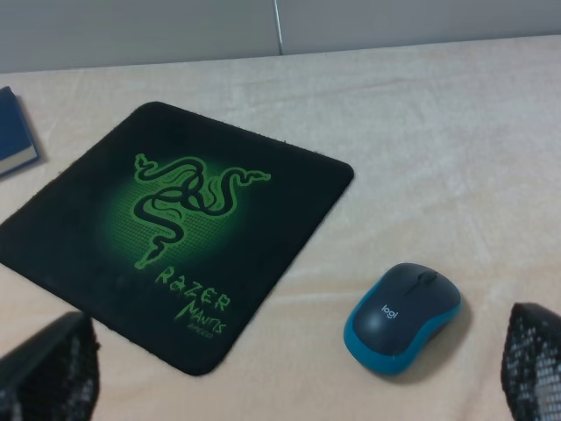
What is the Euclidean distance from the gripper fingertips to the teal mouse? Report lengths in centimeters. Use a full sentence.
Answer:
The teal mouse is located 26.2 cm from the end effector's fingertips.
